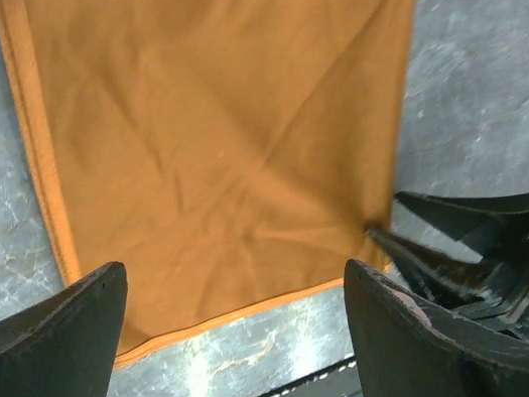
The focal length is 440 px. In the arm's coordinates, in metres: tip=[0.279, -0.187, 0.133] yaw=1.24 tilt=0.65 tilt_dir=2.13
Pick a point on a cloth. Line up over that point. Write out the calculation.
Cloth: at (206, 82)
Spot straight below the gripper: (143, 174)
Error right in the image ≈ 0.039 m
Error up in the image ≈ 0.048 m
Image right, in the arm's axes = (cos(yaw), sin(yaw)) = (cos(1.24), sin(1.24)) = (0.325, 0.946)
Image up, in the arm's axes = (-sin(yaw), cos(yaw)) = (-0.946, 0.325)
Move = error right × image right + error up × image up = 0.039 × (0.325, 0.946) + 0.048 × (-0.946, 0.325) = (-0.033, 0.052) m
New position = tip + move = (0.279, -0.187) + (-0.033, 0.052) = (0.246, -0.135) m
Distance to move = √((-0.033)² + 0.052²) = 0.062 m
Lined up before moving (within 0.02 m)? 0.062 ≥ 0.02, so no
